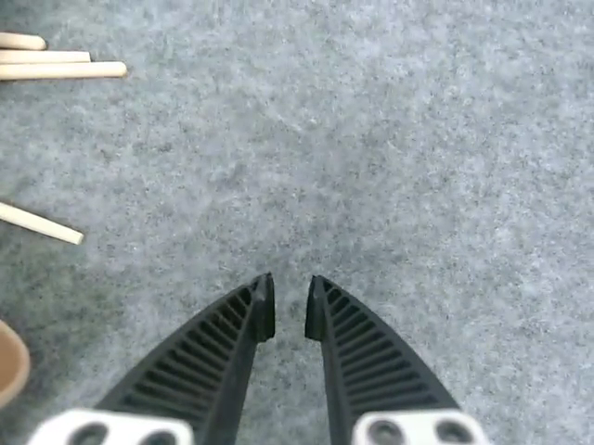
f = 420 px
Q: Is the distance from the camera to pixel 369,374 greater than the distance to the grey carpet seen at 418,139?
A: No
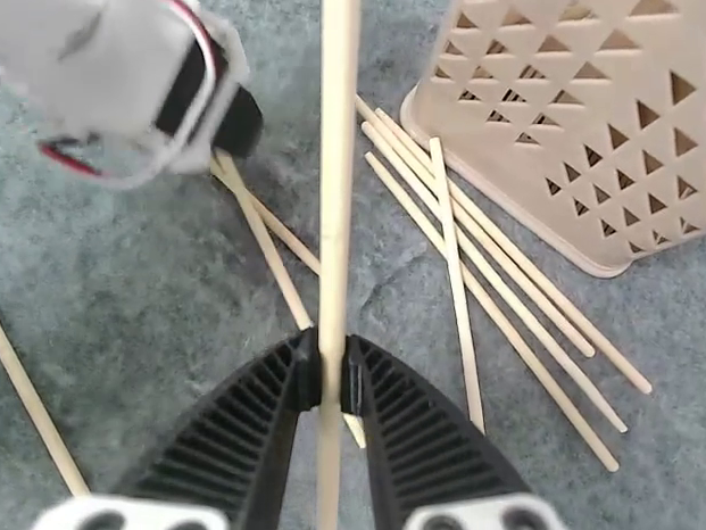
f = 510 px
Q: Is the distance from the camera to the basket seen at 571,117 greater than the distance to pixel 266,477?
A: Yes
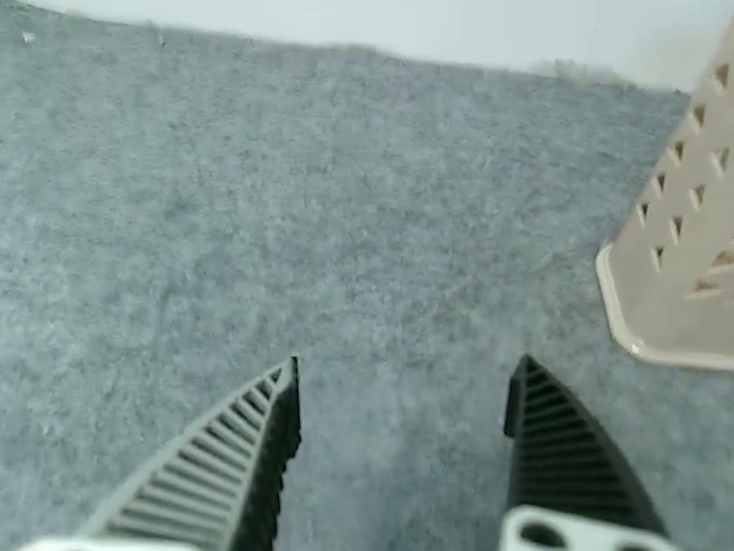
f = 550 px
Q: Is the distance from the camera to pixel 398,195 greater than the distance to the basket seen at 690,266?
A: Yes
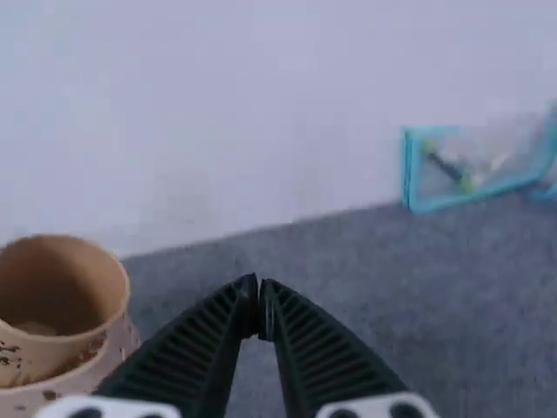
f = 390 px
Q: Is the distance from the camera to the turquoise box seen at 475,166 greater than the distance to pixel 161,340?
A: Yes
